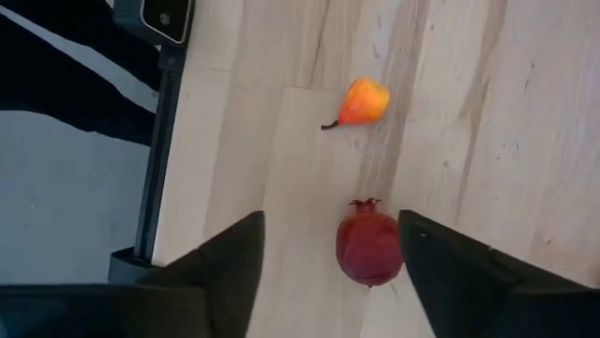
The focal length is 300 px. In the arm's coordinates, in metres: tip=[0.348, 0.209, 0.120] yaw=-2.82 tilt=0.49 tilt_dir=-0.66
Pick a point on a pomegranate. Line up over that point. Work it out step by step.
Pomegranate: at (367, 242)
Where the gripper would land: (360, 202)
Gap right in the image ≈ 0.008 m
Gap up in the image ≈ -0.022 m
Image right, in the arm's axes = (cos(yaw), sin(yaw)) = (cos(-2.82), sin(-2.82)) = (-0.949, -0.316)
Image up, in the arm's axes = (-sin(yaw), cos(yaw)) = (0.316, -0.949)
Move = gap right * image right + gap up * image up = 0.008 * (-0.949, -0.316) + (-0.022) * (0.316, -0.949) = (-0.015, 0.018) m
Target = tip + move = (0.348, 0.209) + (-0.015, 0.018) = (0.333, 0.227) m
Distance to move = sqrt((-0.015)^2 + 0.018^2) = 0.023 m
Lined up before the move (within 0.02 m)? 0.023 >= 0.02, so no
